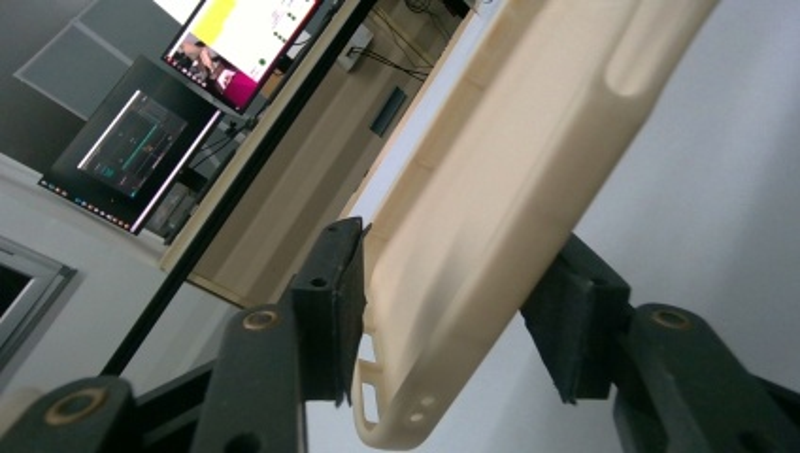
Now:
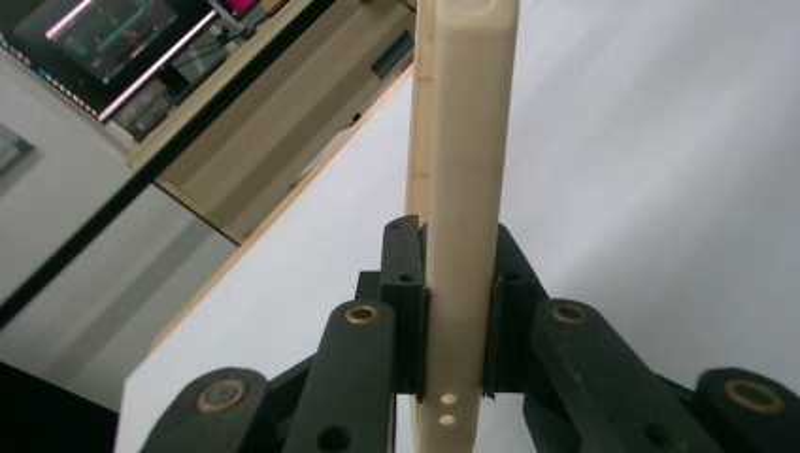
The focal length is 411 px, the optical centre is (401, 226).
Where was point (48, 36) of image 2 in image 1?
[79, 168]
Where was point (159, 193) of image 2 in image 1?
[193, 289]
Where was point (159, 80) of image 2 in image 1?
[180, 182]
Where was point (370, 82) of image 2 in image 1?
[372, 141]
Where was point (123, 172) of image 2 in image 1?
[158, 276]
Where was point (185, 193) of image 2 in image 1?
[218, 284]
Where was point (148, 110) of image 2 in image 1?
[177, 209]
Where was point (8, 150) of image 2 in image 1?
[55, 278]
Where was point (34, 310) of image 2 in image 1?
hidden
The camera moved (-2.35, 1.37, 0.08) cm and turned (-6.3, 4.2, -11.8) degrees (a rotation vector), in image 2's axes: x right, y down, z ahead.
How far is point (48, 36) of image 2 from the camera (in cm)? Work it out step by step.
Same point in image 1: (79, 168)
Lens distortion: small
Without the rotation = (79, 168) rotated by (6.3, -4.2, 11.8) degrees = (42, 41)
Disparity in x = 42 - 48 = -6 px, too small to triangulate
Depth by eye ~ 138.8 cm
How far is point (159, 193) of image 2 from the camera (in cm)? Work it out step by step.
Same point in image 1: (193, 289)
Lens distortion: small
Without the rotation = (193, 289) rotated by (6.3, -4.2, 11.8) degrees = (151, 197)
Disparity in x = 151 - 159 = -8 px, too small to triangulate
Depth by eye ~ 129.4 cm
